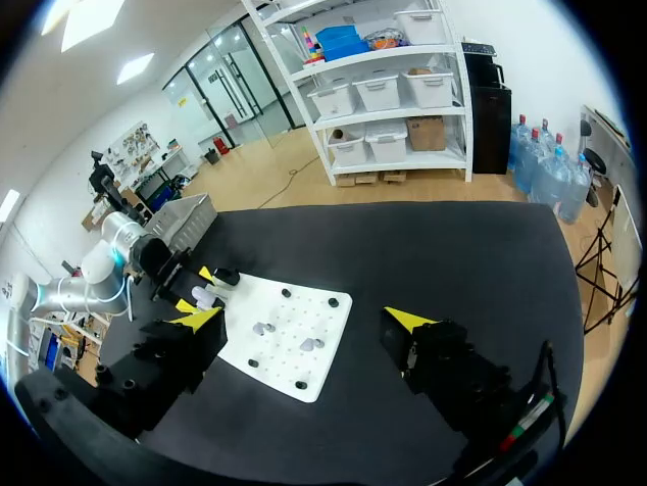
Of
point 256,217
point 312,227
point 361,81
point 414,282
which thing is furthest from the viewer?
point 361,81

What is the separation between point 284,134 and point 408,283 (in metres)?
3.706

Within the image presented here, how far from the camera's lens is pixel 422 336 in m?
0.069

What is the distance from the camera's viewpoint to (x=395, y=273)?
29.6cm

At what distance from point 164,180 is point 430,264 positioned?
450.7 centimetres

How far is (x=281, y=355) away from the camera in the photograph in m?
0.264

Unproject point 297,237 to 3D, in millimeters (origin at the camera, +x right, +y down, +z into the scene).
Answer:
(-50, -11, 415)

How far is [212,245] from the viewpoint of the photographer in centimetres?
50.5

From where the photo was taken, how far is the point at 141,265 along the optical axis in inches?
11.07

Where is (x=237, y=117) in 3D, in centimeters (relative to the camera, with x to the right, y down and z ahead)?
(-164.3, -242.3, 343.3)

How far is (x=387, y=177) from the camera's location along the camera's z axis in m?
1.586

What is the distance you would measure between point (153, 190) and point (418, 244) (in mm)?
4406

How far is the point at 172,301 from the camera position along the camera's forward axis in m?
0.325

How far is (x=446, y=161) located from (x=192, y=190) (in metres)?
3.804

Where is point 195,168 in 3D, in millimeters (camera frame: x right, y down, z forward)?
(-2732, -1582, 3850)

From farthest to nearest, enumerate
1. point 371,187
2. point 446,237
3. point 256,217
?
point 371,187
point 256,217
point 446,237

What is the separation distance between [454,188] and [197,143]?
16.462 ft

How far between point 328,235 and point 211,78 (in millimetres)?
4349

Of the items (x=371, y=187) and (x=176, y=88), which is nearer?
(x=371, y=187)

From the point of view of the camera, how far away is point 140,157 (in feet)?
9.084

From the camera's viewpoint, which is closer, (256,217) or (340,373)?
(340,373)

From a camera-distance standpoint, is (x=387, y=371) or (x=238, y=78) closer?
(x=387, y=371)

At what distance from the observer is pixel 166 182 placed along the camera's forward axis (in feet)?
10.379
